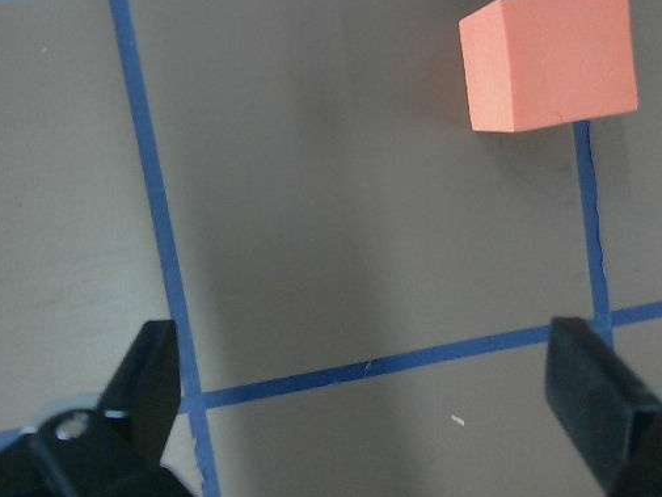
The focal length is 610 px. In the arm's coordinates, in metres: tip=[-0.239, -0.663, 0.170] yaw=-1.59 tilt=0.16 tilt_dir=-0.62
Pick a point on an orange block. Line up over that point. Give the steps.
Orange block: pixel (549, 51)
Going straight down, the gripper lands at: (317, 229)
Offset right in the image ≈ 0.103 m
Offset up in the image ≈ 0.088 m
Image right, in the arm's axes = (cos(yaw), sin(yaw)) = (cos(-1.59), sin(-1.59)) = (-0.019, -1.000)
Image up, in the arm's axes = (-sin(yaw), cos(yaw)) = (1.000, -0.019)
Move = offset right × image right + offset up × image up = 0.103 × (-0.019, -1.000) + 0.088 × (1.000, -0.019) = (0.086, -0.105) m
Goal = tip + move = (-0.239, -0.663) + (0.086, -0.105) = (-0.153, -0.768) m
Length of the move = √(0.086² + (-0.105)²) = 0.136 m
Lined up already (within 0.02 m)? 0.136 ≥ 0.02, so no
